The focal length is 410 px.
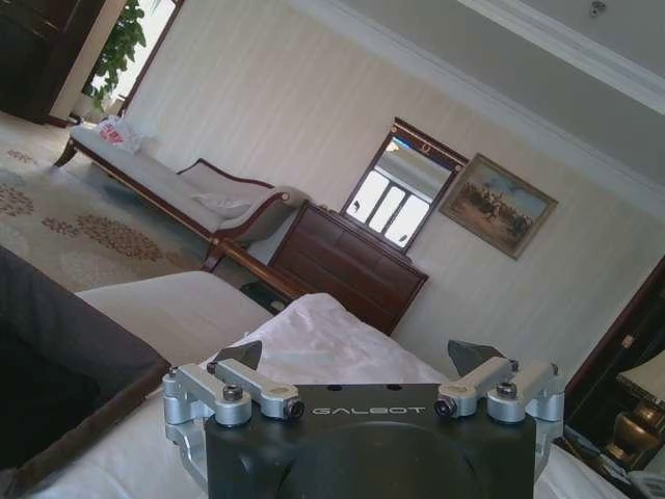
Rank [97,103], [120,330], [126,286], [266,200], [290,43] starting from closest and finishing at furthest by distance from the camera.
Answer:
[120,330] → [126,286] → [266,200] → [290,43] → [97,103]

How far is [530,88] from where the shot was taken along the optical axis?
3.099 metres

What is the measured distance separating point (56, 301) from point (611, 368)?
3940mm

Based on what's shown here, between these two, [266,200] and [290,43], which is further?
[290,43]

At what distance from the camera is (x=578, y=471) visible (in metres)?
1.451

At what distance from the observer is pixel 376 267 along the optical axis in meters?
3.296

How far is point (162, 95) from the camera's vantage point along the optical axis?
3.941 metres

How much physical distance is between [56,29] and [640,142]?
16.634 feet

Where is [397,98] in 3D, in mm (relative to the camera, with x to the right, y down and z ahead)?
(566, -1404, 3652)

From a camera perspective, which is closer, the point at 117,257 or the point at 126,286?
the point at 126,286

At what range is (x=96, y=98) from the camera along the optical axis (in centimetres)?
500.1

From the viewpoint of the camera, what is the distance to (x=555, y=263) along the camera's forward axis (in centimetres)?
354.0

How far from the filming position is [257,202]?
10.298 ft

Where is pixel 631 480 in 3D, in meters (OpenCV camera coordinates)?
(1.481, 1.125, 2.030)

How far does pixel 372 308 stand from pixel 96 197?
7.800 ft

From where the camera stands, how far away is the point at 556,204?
3.505 metres

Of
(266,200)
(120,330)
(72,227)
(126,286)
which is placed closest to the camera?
(120,330)

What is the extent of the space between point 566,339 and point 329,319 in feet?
9.571

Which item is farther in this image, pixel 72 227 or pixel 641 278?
pixel 641 278

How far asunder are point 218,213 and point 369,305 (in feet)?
4.614

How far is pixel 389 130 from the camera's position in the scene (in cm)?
366.7

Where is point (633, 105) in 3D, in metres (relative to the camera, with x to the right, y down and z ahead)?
(1.905, -0.953, 2.585)

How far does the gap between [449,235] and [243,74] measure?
2.425 meters
